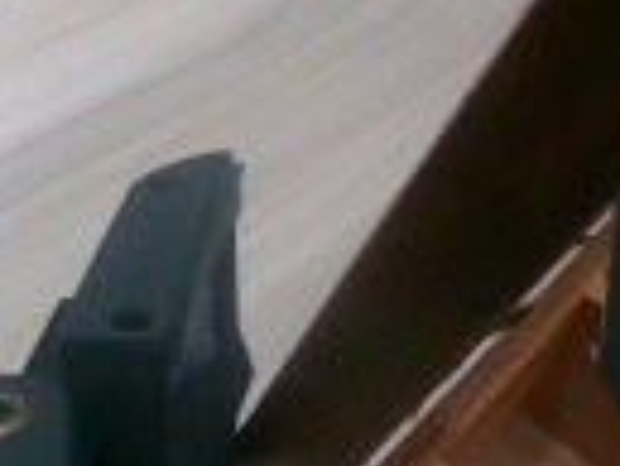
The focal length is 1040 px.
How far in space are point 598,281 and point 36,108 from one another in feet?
0.555

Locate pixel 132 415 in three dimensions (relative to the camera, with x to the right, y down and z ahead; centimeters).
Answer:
(-1.2, 1.3, 7.3)

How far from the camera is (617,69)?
4.9 centimetres

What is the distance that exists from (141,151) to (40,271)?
52 mm

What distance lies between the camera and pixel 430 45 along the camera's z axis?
36.0cm

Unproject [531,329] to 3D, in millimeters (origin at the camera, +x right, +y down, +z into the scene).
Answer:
(45, 19, 214)

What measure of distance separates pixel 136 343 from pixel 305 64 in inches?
10.83

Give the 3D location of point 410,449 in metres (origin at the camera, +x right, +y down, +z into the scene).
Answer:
(0.019, 0.039, 0.193)

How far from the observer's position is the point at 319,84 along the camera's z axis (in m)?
0.335

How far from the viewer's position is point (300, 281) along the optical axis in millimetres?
280

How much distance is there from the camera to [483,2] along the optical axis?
1.258 feet

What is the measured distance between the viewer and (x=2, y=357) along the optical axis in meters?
0.247

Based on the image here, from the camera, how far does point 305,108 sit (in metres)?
0.326

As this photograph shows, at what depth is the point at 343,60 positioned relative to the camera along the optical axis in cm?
34.6

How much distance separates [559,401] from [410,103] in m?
0.119

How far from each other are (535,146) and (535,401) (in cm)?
21.7

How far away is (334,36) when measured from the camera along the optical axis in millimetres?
353
